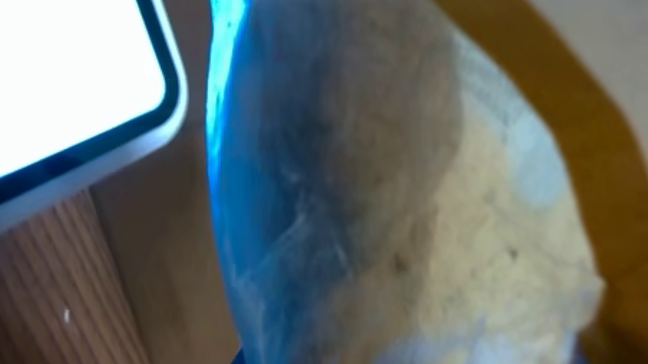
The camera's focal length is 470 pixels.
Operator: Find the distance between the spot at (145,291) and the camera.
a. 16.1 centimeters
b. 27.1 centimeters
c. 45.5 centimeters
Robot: b
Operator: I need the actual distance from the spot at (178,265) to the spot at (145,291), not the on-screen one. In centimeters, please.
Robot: 2.2 centimeters.
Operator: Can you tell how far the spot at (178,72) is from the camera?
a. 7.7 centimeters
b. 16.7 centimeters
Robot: b
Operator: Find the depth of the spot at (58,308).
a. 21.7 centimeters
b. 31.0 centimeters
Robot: a
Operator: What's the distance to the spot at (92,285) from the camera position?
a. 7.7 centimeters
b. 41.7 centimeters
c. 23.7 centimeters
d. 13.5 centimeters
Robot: c
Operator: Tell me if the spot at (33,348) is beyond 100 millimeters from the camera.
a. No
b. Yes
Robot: b
